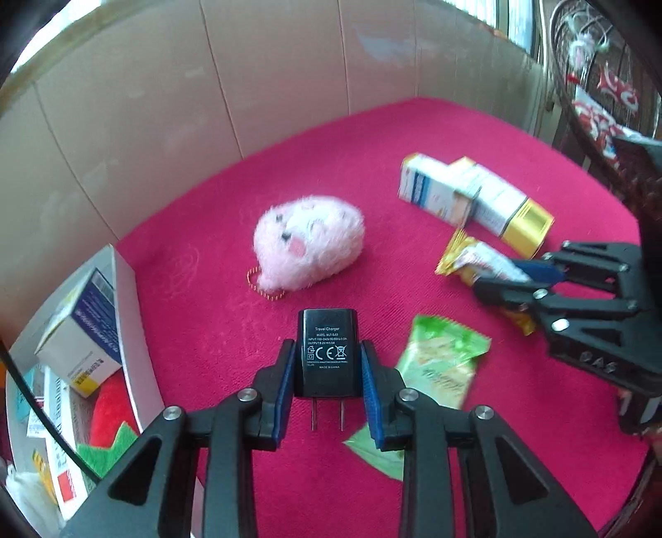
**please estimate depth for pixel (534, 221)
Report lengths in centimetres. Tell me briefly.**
Pixel (534, 221) sits about 16.3 cm away.

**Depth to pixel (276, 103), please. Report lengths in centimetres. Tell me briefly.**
It's roughly 27.2 cm from the lens.

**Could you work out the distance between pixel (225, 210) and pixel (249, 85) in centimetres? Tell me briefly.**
It's about 16.6 cm.

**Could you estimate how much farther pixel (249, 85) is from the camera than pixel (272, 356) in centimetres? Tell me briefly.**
Pixel (249, 85) is farther by 8.4 cm.

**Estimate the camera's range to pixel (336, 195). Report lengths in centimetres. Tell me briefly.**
Its depth is about 22.8 cm.

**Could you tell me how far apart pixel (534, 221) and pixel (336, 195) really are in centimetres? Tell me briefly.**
I'd say 18.5 cm.

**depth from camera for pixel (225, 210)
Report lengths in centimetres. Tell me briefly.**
About 23.5 cm.

